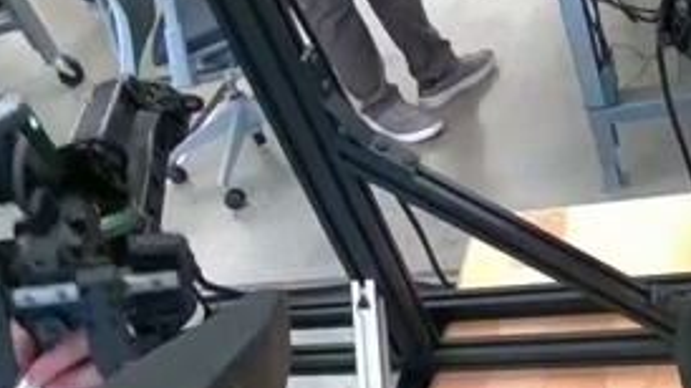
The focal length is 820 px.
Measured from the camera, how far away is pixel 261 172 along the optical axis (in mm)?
2778

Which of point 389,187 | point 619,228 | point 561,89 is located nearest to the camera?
point 389,187

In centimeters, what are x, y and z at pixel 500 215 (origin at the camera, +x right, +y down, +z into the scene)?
(10.8, 1.5, 55.8)

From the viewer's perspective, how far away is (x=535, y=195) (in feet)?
6.78

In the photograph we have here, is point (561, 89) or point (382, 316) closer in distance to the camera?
point (382, 316)

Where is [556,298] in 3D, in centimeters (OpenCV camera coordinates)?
(17.1, 8.4, 65.0)

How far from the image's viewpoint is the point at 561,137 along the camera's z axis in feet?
7.27

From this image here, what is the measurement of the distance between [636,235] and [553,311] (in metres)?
0.11

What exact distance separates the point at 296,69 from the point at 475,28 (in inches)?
98.90

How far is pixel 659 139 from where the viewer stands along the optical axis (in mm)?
2023

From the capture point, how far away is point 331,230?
0.59 metres

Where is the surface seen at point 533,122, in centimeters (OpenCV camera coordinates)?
(54.5, -20.8, 232.6)

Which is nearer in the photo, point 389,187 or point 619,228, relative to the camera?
point 389,187

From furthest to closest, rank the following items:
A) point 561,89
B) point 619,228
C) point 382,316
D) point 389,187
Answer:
1. point 561,89
2. point 619,228
3. point 382,316
4. point 389,187

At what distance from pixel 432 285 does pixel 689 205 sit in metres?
0.24

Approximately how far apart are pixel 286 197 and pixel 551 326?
198.9cm

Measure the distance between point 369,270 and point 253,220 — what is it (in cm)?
198.4

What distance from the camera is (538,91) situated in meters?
2.45

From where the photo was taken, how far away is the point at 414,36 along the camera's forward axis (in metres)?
2.36

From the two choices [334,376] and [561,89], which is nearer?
[334,376]

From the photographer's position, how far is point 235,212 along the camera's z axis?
2.64 m

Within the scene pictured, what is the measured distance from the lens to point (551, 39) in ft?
8.74

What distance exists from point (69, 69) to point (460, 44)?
77.95 inches
